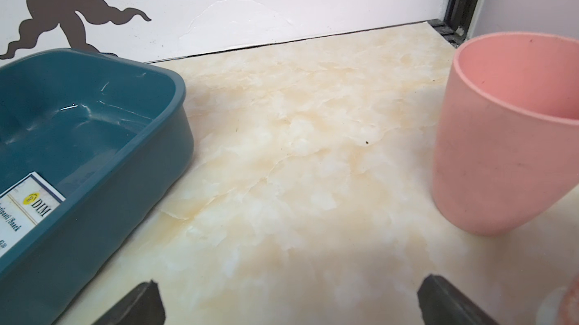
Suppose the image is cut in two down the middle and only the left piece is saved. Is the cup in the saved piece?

No

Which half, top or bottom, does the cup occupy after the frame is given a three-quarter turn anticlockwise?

Bottom

